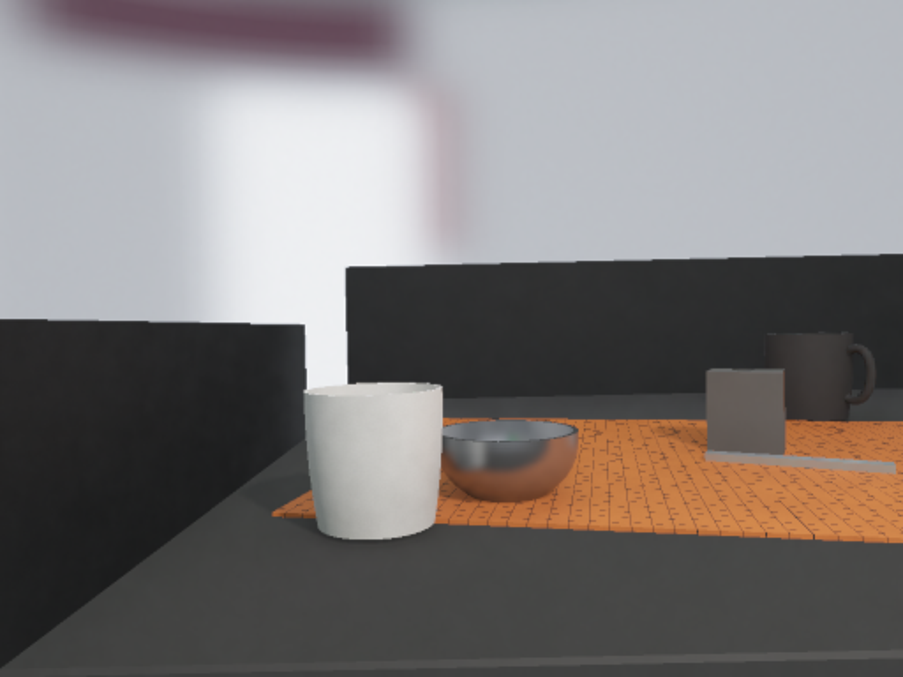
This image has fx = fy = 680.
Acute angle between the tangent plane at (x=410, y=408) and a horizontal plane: 89°
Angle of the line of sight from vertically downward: 89°
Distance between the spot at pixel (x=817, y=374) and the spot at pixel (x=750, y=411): 229 mm
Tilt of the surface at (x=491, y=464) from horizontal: 79°
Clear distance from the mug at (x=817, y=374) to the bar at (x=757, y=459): 258 mm
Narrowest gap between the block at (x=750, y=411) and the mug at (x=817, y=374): 183 mm
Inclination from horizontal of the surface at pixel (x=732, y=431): 90°
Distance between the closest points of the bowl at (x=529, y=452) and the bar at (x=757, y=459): 148 mm
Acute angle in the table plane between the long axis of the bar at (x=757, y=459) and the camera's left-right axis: 28°
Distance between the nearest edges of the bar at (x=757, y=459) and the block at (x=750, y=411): 34 mm
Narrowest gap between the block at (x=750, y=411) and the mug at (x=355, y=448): 299 mm
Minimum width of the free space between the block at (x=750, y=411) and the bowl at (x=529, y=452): 185 mm
